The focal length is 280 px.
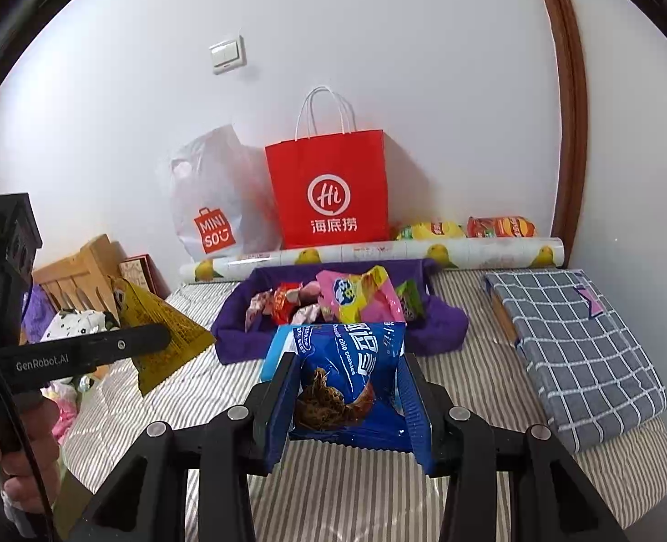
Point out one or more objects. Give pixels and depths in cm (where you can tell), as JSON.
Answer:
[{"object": "blue chocolate chip cookie pack", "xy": [347, 379], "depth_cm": 10.9}, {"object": "purple cloth tray", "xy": [234, 334], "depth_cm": 38.1}, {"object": "yellow snack bag", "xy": [183, 340], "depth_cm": 17.0}, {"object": "light blue box", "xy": [277, 346]}, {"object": "red paper bag", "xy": [329, 192], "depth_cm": 53.0}]

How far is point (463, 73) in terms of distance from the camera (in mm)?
445

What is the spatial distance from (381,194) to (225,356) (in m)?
0.395

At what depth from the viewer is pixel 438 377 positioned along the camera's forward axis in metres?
0.309

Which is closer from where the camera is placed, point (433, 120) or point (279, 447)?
point (279, 447)

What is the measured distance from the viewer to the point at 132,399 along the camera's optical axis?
0.319m

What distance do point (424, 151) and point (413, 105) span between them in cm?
10.8

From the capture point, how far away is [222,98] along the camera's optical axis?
0.542 metres

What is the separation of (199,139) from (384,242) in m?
0.419

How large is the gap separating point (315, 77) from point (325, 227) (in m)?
0.340

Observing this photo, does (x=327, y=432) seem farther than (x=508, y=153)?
No

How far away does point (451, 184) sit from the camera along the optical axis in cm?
58.9

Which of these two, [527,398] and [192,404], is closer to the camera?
[527,398]

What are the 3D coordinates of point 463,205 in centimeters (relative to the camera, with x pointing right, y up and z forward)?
(30.9, 16.1, 61.0)

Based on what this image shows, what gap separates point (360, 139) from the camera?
474 mm

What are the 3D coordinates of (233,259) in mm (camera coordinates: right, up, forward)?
(-216, 26, 577)

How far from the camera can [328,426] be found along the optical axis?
10.1 centimetres

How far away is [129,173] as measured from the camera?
2.188 feet
